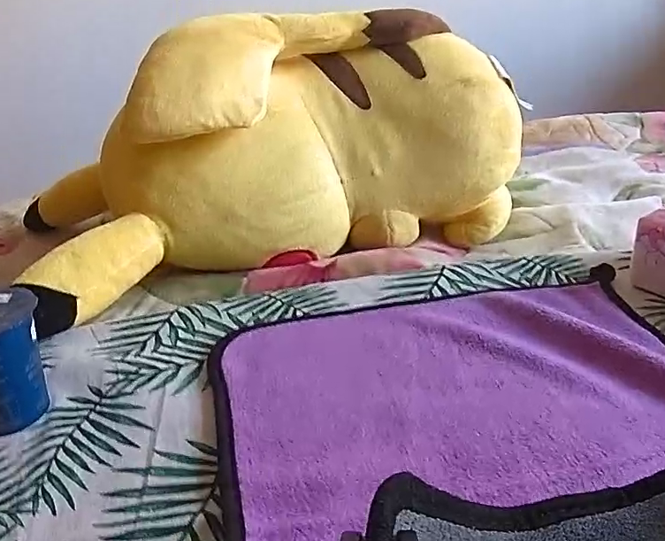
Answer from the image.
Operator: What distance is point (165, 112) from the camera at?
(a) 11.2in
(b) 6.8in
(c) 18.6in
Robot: c
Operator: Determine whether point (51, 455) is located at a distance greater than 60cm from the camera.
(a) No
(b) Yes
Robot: a
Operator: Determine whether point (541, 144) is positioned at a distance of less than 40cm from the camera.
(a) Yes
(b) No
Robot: b
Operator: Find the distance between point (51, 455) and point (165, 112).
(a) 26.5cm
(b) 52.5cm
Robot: a
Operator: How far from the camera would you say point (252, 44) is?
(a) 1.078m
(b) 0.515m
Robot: b
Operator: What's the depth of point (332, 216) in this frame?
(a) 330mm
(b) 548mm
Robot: b
